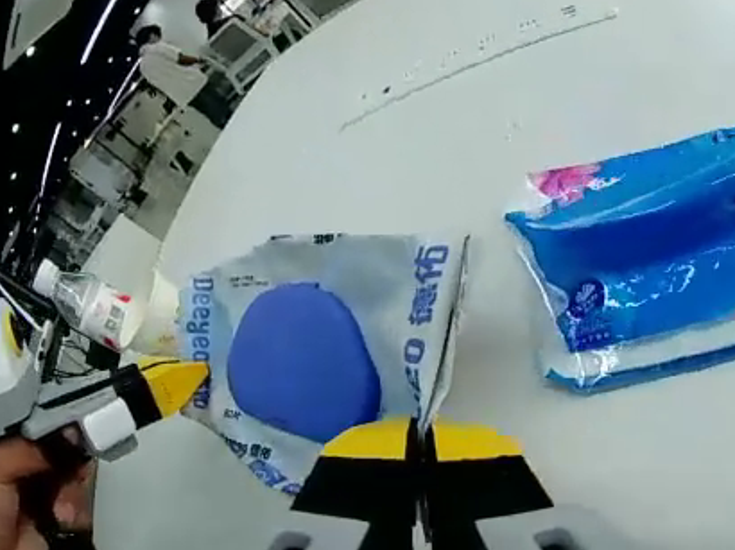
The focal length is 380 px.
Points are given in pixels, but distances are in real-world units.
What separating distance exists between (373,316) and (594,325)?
87mm

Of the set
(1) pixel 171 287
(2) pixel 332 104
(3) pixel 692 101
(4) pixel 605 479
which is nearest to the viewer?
(4) pixel 605 479

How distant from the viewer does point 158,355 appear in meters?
0.27

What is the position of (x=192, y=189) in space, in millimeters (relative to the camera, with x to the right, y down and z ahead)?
(-354, -166, 691)

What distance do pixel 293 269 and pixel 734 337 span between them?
0.20 meters

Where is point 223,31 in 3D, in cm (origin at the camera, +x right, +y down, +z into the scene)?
(-109.3, -169.7, 216.3)

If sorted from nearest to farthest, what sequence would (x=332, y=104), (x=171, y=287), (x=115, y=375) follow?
(x=115, y=375) → (x=171, y=287) → (x=332, y=104)

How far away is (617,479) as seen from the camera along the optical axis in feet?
0.33

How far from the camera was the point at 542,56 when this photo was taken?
0.24 metres

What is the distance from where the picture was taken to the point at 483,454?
8.8 centimetres

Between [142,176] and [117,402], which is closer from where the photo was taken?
[117,402]

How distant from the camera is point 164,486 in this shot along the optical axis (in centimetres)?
28.1

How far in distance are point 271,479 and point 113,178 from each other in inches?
230.04

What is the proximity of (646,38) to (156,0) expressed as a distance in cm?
588.2

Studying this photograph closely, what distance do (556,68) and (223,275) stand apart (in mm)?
271

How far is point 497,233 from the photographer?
0.622 ft

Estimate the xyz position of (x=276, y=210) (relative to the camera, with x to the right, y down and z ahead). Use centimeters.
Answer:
(-9.2, -6.4, 37.1)

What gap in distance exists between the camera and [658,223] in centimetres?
10.4

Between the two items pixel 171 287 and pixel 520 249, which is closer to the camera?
pixel 520 249

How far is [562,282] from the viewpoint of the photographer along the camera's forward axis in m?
0.13

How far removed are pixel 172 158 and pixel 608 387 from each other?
5.36 metres

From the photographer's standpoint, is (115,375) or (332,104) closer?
(115,375)

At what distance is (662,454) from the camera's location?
0.09 metres
